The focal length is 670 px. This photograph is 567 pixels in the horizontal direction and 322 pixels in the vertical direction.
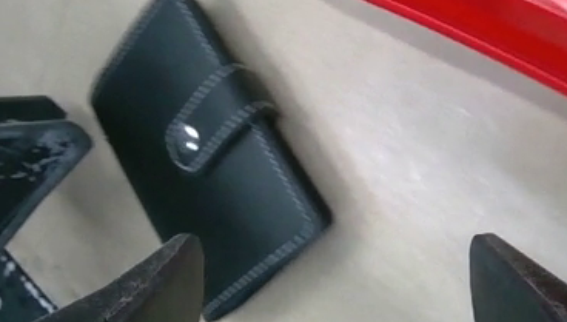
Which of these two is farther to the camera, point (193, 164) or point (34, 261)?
point (34, 261)

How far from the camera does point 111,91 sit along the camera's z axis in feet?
0.873

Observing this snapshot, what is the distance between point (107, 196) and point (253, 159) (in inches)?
4.69

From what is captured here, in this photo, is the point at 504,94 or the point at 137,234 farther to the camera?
the point at 137,234

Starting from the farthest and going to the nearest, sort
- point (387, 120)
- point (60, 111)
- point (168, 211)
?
point (60, 111) → point (168, 211) → point (387, 120)

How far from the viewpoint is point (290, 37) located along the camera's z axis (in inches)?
8.90

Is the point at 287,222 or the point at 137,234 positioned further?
the point at 137,234

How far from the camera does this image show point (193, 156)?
232 mm

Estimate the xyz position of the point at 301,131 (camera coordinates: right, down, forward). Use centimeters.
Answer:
(0.6, -1.0, 22.9)

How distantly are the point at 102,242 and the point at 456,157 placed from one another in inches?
7.60

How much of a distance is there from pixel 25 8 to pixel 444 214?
0.790 feet

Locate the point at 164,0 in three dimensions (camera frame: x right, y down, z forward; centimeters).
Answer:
(-4.1, -5.6, 23.9)

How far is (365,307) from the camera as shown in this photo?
22.1cm

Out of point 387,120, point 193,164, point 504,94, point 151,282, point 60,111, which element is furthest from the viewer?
point 60,111

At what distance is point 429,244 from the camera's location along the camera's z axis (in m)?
0.201

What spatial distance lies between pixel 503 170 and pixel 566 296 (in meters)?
0.085

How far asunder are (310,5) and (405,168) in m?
0.062

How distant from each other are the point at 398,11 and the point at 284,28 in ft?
0.245

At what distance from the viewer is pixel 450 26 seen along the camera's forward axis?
0.486 ft

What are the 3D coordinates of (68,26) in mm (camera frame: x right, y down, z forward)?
(-97, -61, 315)

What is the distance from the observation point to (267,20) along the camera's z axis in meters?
0.232

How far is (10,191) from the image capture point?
234mm

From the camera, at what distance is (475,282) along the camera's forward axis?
0.137 meters
